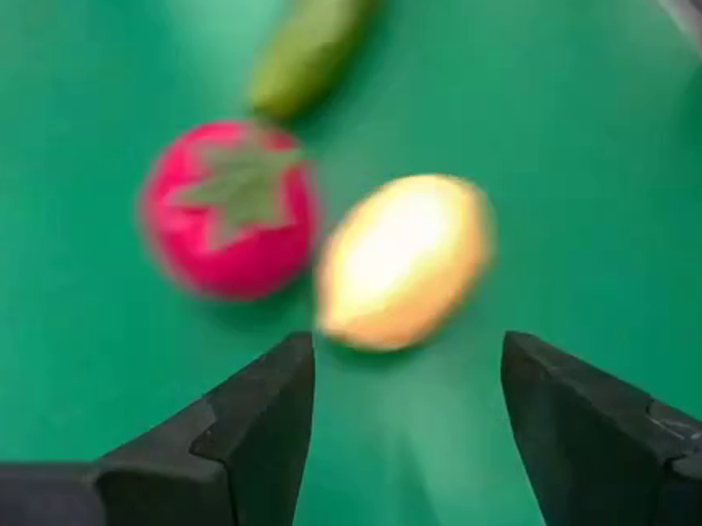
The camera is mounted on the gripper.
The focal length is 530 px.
To face the red tomato seen at (229, 202) head-on, the hand should translate 57 millimetres left and 12 millimetres up.
The gripper's remaining advance to be level with the red tomato seen at (229, 202) is 84 millimetres.
